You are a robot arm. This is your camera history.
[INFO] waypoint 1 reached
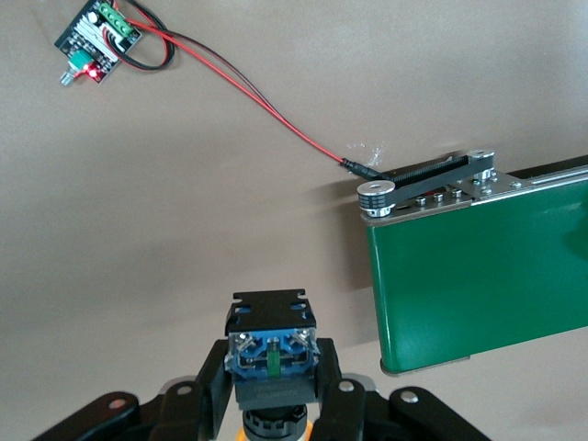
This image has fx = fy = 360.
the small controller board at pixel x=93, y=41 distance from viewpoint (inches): 9.6
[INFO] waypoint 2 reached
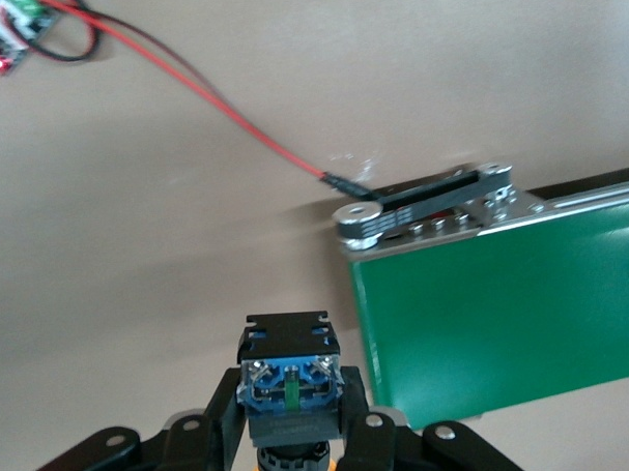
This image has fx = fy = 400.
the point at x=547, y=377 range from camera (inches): 11.4
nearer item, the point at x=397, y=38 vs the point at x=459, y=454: point at x=459, y=454
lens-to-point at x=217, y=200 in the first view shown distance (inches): 12.3
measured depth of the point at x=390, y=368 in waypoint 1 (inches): 12.7
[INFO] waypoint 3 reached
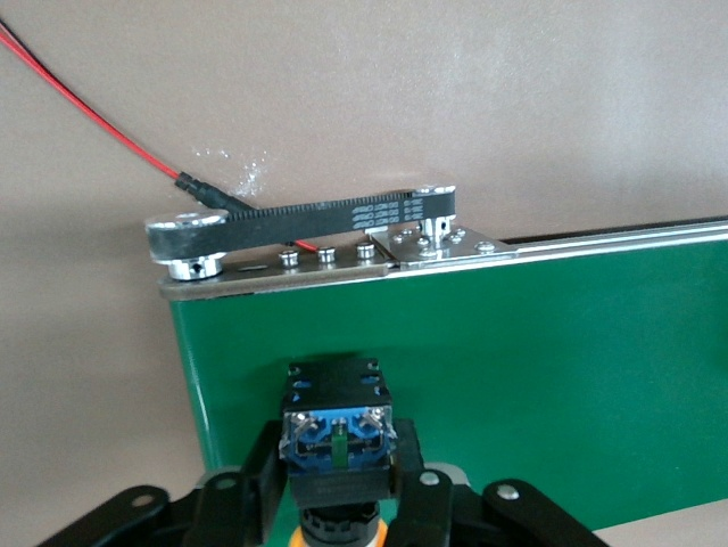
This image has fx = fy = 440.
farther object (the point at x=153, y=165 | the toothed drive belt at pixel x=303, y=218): point at x=153, y=165
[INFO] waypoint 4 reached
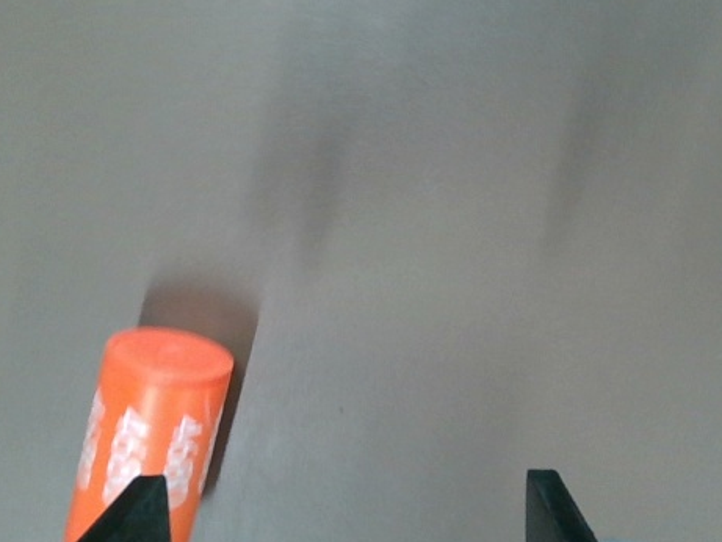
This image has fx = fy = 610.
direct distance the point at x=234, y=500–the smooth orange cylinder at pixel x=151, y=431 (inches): 2.7
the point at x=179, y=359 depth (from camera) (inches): 8.8
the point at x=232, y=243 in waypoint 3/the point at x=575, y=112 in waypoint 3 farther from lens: point at x=575, y=112 in waypoint 3
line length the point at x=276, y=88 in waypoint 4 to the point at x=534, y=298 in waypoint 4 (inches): 5.2
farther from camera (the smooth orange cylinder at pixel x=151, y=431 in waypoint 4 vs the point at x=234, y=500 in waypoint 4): point at x=234, y=500 in waypoint 4
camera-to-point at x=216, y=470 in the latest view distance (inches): 10.2
